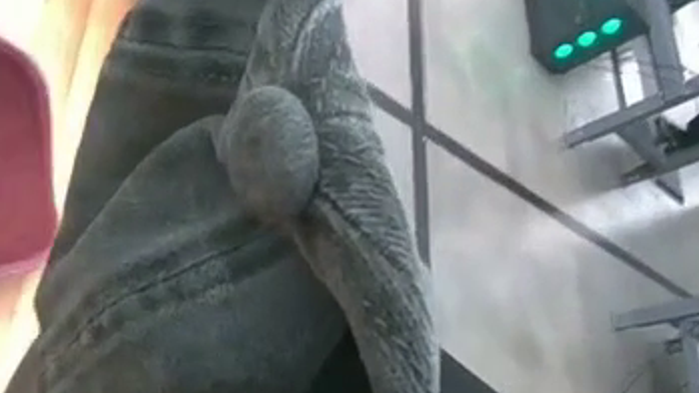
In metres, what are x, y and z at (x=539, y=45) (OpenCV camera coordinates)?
(0.987, -0.780, 3.549)

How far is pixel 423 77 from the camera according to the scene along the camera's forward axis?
107.03 inches

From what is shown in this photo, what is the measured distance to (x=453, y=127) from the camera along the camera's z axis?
2.76m

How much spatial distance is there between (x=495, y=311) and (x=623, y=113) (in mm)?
1478

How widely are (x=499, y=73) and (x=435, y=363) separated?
326.1 centimetres

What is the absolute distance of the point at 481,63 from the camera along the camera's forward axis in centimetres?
311.4

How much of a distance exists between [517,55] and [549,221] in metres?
0.89

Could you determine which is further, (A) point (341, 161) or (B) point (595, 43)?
(B) point (595, 43)

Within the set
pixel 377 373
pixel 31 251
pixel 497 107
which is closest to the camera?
pixel 377 373

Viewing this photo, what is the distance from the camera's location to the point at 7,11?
43.4cm

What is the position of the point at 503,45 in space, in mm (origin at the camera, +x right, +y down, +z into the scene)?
(754, -737, 3345)

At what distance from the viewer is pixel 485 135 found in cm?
292.5

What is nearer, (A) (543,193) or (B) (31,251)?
(B) (31,251)

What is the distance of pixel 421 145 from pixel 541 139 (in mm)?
1008

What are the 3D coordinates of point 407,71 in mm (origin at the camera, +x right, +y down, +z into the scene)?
(225, -489, 2656)

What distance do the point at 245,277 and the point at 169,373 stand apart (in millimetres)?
21

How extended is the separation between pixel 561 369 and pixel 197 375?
2.88 meters

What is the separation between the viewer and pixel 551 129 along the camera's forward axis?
11.254ft

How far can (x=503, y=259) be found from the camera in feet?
8.88

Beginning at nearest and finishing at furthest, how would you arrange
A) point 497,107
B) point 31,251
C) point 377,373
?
point 377,373, point 31,251, point 497,107

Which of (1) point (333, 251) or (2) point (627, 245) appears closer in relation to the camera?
(1) point (333, 251)

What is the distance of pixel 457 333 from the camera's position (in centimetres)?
232.0

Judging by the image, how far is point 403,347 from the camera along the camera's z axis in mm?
80
